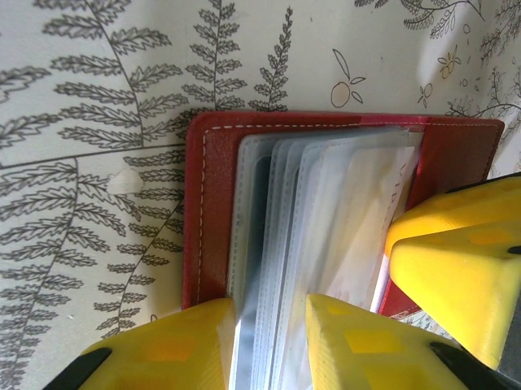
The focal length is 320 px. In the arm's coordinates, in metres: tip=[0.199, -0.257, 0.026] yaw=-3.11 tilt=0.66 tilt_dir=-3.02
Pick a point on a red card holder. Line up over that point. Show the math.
Red card holder: pixel (458, 145)
Where the gripper would land: (267, 309)
Error right in the image ≈ 0.112 m
Error up in the image ≈ 0.031 m
Image right, in the arm's axes = (cos(yaw), sin(yaw)) = (cos(-3.11), sin(-3.11)) = (-1.000, -0.032)
Image up, in the arm's axes = (-sin(yaw), cos(yaw)) = (0.032, -1.000)
Move = error right · image right + error up · image up = 0.112 · (-1.000, -0.032) + 0.031 · (0.032, -1.000) = (-0.111, -0.035) m
Target = tip + move = (0.199, -0.257) + (-0.111, -0.035) = (0.088, -0.292) m
Length of the move = √((-0.111)² + (-0.035)²) = 0.116 m
Lined up to begin with (within 0.02 m)? 0.116 ≥ 0.02, so no
